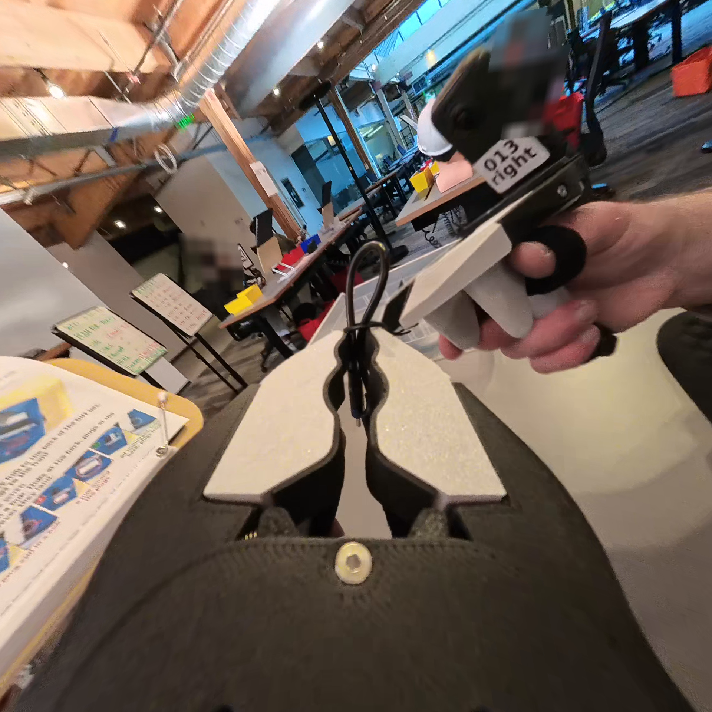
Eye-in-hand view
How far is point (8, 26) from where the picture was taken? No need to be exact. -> 2.3 m
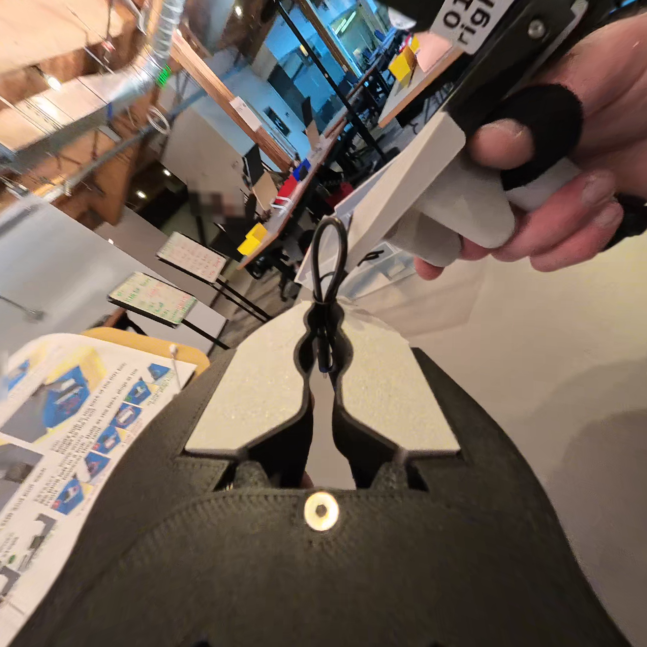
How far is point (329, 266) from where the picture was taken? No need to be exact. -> 0.4 m
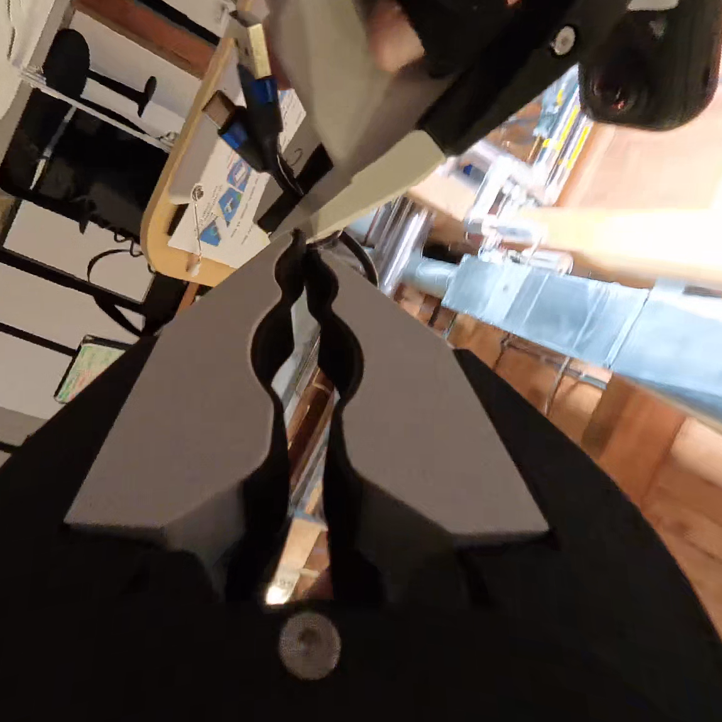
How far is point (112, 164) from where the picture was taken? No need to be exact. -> 1.8 m
